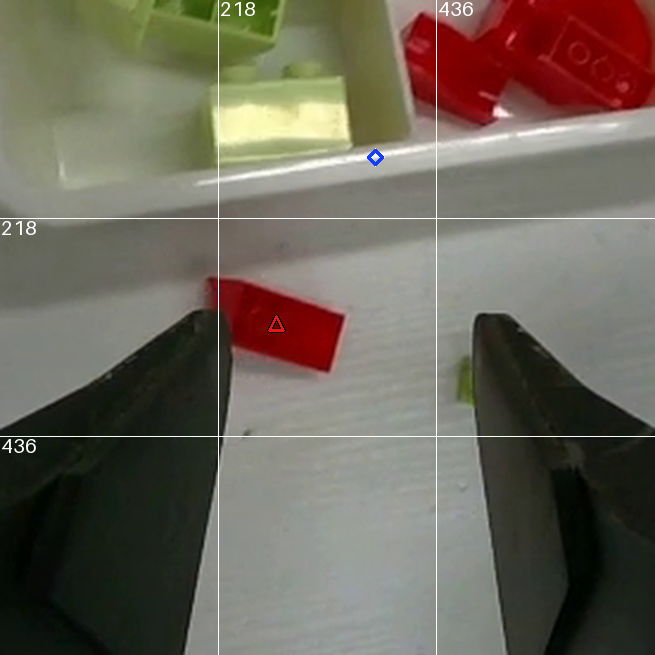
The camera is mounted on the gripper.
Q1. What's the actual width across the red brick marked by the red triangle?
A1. 1.6 centimeters

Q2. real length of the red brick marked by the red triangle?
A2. 3.4 centimeters

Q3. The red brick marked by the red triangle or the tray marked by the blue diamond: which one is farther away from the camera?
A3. The red brick

